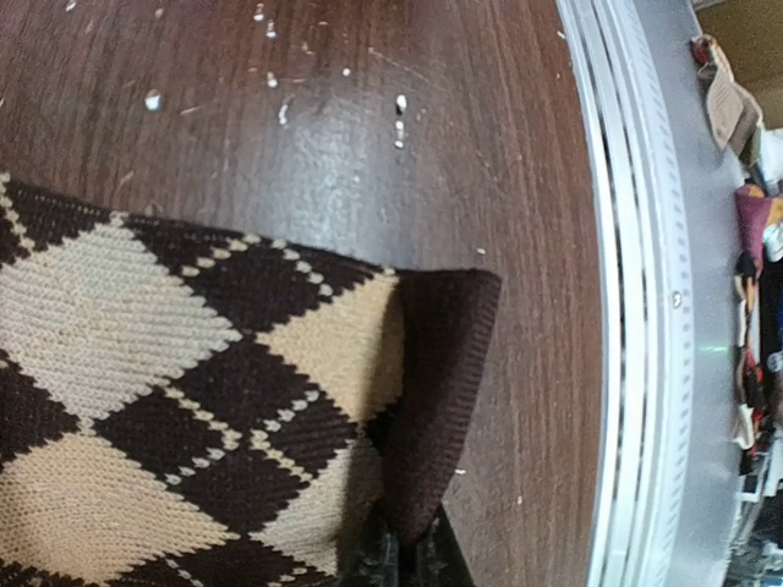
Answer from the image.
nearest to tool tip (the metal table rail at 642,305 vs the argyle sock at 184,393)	the argyle sock
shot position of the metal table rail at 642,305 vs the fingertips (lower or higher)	higher
